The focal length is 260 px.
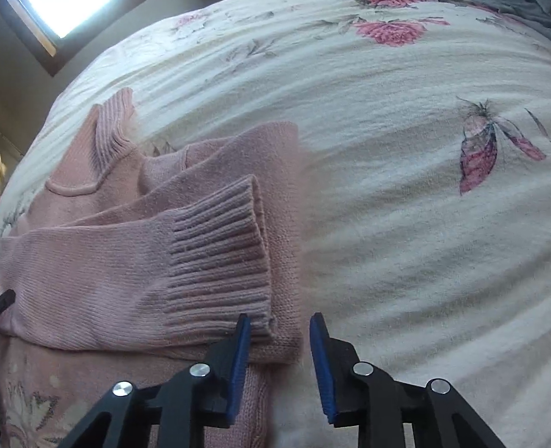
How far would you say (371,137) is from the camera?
0.532 feet

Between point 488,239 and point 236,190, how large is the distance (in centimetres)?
15.2

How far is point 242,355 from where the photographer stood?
0.289 feet

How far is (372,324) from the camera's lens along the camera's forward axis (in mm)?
119

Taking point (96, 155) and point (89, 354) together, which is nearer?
point (89, 354)

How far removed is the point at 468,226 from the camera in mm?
118

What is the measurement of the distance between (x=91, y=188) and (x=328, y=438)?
31.6 cm

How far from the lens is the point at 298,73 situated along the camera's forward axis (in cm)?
22.3

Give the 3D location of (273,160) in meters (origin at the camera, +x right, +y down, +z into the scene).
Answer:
(-0.001, -0.039, 0.154)

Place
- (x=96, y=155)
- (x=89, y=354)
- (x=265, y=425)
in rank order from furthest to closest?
(x=96, y=155), (x=89, y=354), (x=265, y=425)

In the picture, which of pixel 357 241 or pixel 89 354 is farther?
pixel 89 354

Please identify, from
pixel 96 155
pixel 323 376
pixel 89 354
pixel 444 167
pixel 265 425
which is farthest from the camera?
pixel 96 155

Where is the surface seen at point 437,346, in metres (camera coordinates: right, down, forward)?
(0.083, 0.059, 0.102)

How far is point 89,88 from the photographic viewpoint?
20.76 inches

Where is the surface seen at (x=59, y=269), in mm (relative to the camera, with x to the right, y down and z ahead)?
(-211, 36, 186)

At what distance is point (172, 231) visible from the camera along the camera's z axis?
6.87 inches

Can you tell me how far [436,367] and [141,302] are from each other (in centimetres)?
18.8

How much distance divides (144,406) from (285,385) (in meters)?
0.083

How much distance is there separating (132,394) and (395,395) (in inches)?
3.21

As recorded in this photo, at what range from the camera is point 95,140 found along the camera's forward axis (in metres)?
0.292

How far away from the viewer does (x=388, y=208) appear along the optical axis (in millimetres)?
140

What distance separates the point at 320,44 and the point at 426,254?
248mm

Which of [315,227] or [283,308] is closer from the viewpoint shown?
[283,308]
